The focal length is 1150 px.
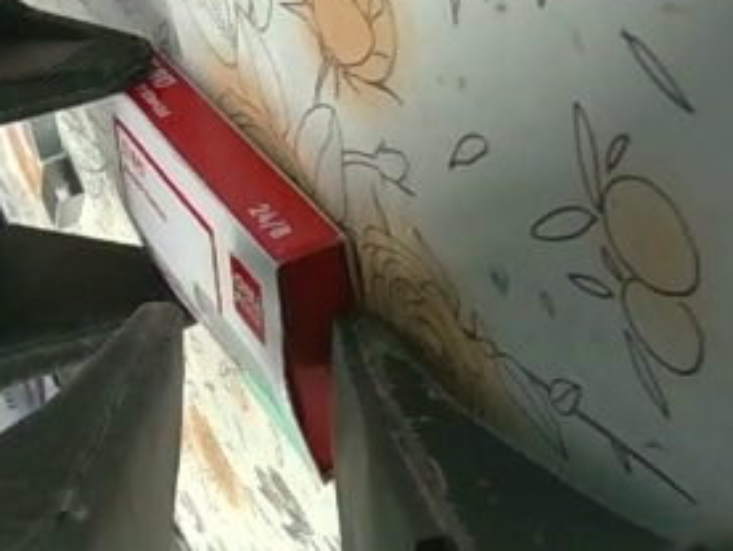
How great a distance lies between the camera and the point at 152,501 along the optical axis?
0.113 metres

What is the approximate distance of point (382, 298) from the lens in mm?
141

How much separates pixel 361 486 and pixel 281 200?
0.047 meters

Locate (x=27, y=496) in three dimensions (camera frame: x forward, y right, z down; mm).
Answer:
(81, -24, 16)

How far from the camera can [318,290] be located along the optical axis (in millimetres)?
146

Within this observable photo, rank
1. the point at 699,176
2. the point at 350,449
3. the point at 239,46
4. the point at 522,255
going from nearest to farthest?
the point at 699,176 < the point at 522,255 < the point at 350,449 < the point at 239,46

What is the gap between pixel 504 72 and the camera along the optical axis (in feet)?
0.311

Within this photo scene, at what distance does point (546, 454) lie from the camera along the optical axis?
0.118 m

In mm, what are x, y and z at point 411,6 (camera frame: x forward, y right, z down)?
(104, 4, -25)

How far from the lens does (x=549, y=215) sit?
98 mm

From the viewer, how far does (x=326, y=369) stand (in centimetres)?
15.4

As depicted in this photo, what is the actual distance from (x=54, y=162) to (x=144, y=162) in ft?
0.494

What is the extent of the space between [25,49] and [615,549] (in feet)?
0.472

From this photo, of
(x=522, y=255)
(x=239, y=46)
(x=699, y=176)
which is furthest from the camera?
(x=239, y=46)

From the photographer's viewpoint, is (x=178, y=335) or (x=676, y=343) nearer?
(x=676, y=343)

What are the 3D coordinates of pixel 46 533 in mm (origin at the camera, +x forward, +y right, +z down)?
(73, -21, 16)

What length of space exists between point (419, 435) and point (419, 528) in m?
0.018

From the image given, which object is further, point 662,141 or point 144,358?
point 144,358

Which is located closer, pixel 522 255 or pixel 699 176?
pixel 699 176

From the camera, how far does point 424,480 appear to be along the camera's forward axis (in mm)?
88

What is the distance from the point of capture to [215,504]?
1.074 feet
